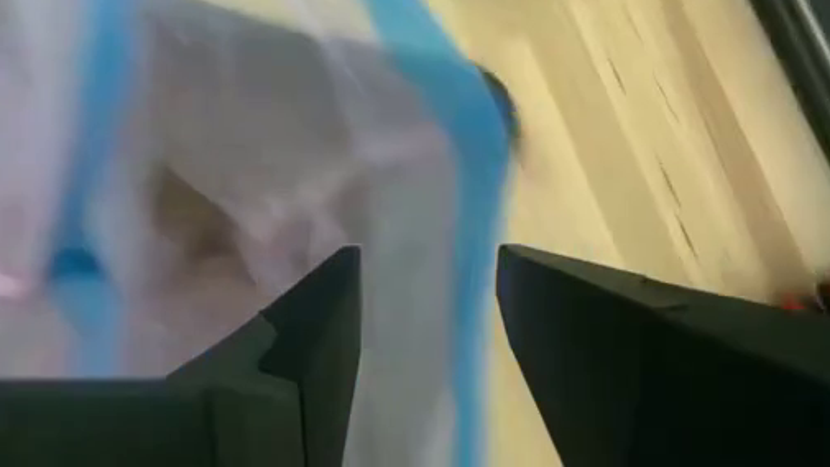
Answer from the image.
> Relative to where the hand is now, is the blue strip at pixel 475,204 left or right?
That's right.
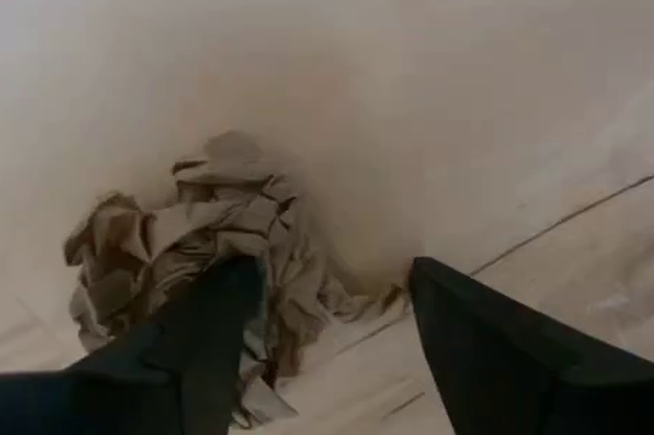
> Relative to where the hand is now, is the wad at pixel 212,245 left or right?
That's left.
